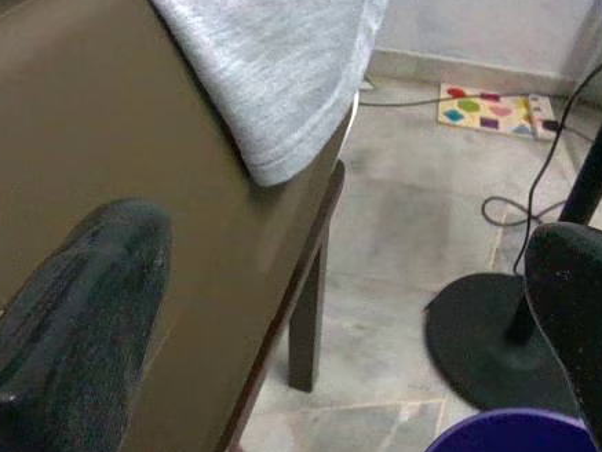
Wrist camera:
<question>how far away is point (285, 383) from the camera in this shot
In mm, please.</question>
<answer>The depth is 875 millimeters.</answer>
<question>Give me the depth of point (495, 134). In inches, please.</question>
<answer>About 53.1 inches.</answer>
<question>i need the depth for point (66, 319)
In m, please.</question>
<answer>Looks like 0.064 meters.</answer>
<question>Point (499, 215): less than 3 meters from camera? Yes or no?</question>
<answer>Yes</answer>
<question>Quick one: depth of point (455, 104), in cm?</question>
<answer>About 142.9 centimeters from the camera.</answer>
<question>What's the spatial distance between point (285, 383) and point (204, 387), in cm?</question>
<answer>~65.2 centimeters</answer>
